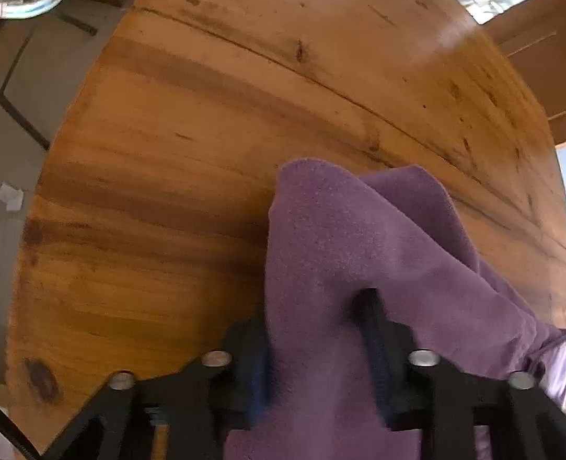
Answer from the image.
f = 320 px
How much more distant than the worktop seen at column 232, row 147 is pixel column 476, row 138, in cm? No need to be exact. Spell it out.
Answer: Thirteen centimetres
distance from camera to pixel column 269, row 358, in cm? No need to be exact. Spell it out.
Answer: Ten centimetres
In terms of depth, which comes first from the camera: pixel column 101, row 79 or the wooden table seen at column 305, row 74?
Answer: Pixel column 101, row 79
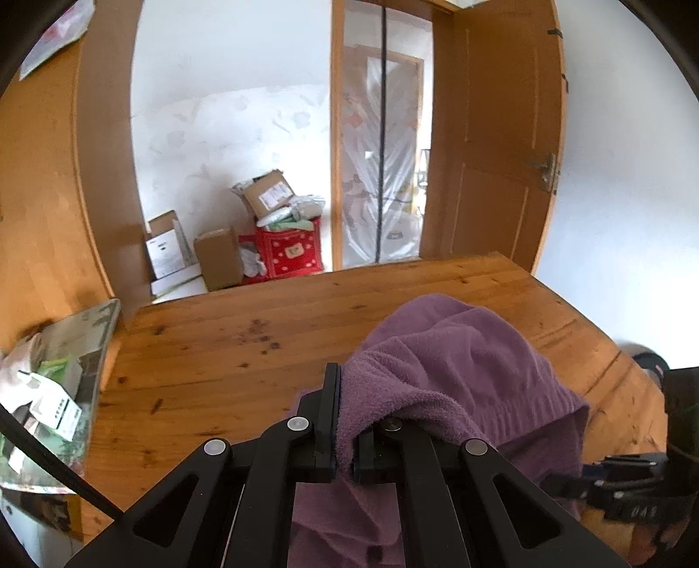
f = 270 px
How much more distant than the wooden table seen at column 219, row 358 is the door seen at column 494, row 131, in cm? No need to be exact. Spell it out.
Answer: Seventy-seven centimetres
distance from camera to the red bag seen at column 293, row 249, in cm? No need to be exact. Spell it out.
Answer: One hundred eleven centimetres
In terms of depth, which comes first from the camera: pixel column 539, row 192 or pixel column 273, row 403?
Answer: Pixel column 273, row 403
